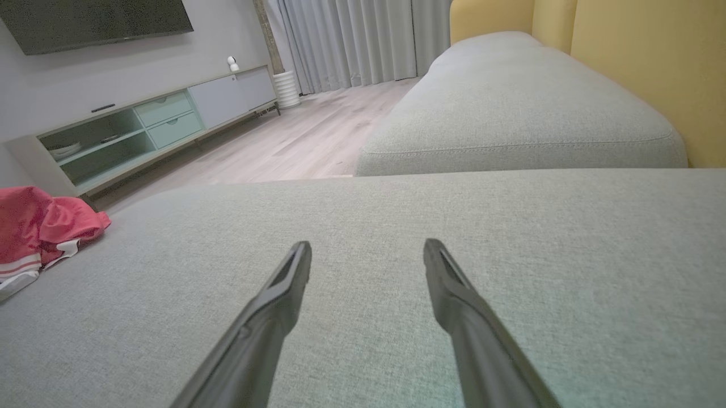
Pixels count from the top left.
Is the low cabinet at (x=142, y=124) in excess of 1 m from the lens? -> yes
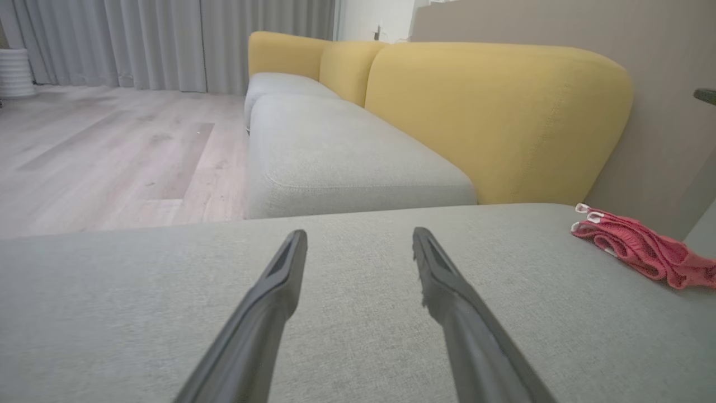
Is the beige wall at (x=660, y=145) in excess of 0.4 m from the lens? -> yes
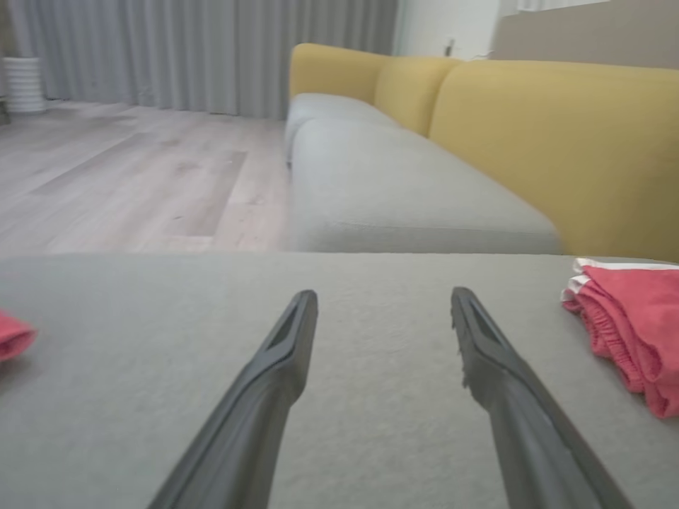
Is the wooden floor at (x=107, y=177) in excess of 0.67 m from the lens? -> yes
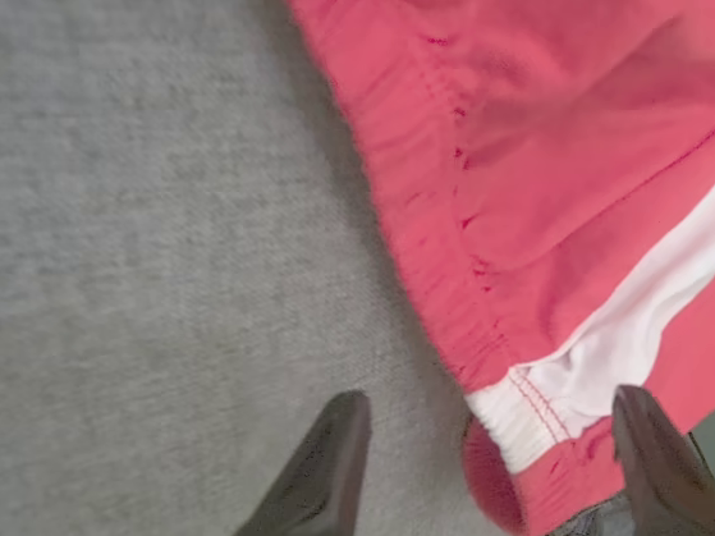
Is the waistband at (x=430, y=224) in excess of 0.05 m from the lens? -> yes
